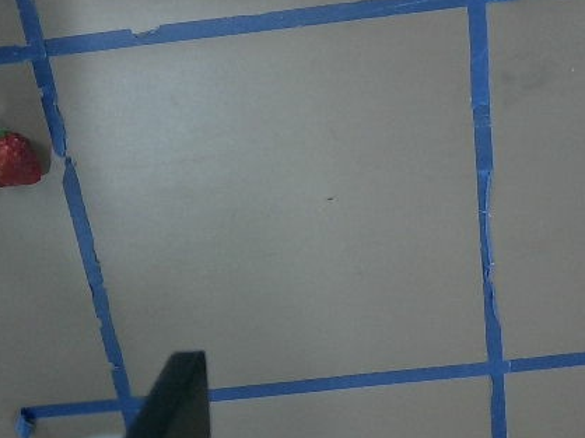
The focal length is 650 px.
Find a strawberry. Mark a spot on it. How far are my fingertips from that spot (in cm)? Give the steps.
Where the fingertips would meet: pixel (401, 363), depth ≈ 16.0 cm
Strawberry: pixel (3, 161), depth ≈ 34.7 cm
Ahead = object depth - fingertip depth = 34.7 - 16.0 = 18.7 cm
Right of the fingertips ≈ -19.8 cm
Down from the fingertips ≈ -4.1 cm
Distance = √(ahead² + right² + down²) = √(18.7² + (-19.8)² + (-4.1)²) = 27.5 cm
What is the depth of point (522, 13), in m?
0.352
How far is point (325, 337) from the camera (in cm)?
41.0
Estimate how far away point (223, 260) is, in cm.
39.4
